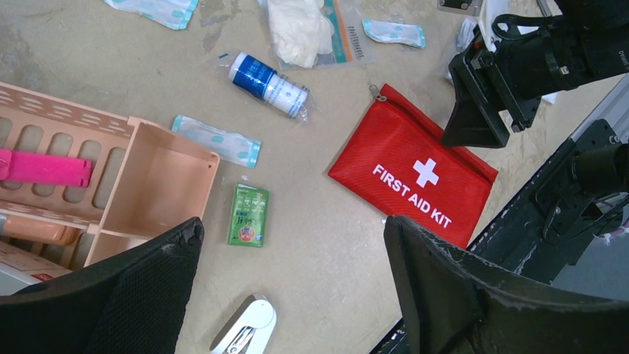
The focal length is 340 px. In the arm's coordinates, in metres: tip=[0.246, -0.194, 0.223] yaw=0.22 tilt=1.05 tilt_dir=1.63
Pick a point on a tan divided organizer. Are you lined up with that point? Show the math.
Tan divided organizer: at (158, 190)
Going straight down, the gripper lands at: (254, 230)
Gap right in the picture ≈ -0.090 m
Gap up in the picture ≈ 0.037 m
Picture right, in the arm's axes = (cos(yaw), sin(yaw)) = (cos(0.22), sin(0.22)) = (0.976, 0.218)
Picture up, in the arm's axes = (-sin(yaw), cos(yaw)) = (-0.218, 0.976)
Move = gap right × picture right + gap up × picture up = -0.090 × (0.976, 0.218) + 0.037 × (-0.218, 0.976) = (-0.096, 0.016) m
Goal = tip + move = (0.246, -0.194) + (-0.096, 0.016) = (0.150, -0.178) m
Distance to move = √((-0.096)² + 0.016²) = 0.097 m
Lined up (within 0.02 m)? 0.097 ≥ 0.02, so no
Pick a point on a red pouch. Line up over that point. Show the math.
Red pouch: at (424, 181)
Going straight down, the gripper lands at: (254, 230)
Gap right in the picture ≈ 0.193 m
Gap up in the picture ≈ 0.058 m
Picture right, in the arm's axes = (cos(yaw), sin(yaw)) = (cos(0.22), sin(0.22)) = (0.976, 0.218)
Picture up, in the arm's axes = (-sin(yaw), cos(yaw)) = (-0.218, 0.976)
Move = gap right × picture right + gap up × picture up = 0.193 × (0.976, 0.218) + 0.058 × (-0.218, 0.976) = (0.176, 0.099) m
Goal = tip + move = (0.246, -0.194) + (0.176, 0.099) = (0.422, -0.095) m
Distance to move = √(0.176² + 0.099²) = 0.202 m
Lined up before the move (within 0.02 m)? 0.202 ≥ 0.02, so no
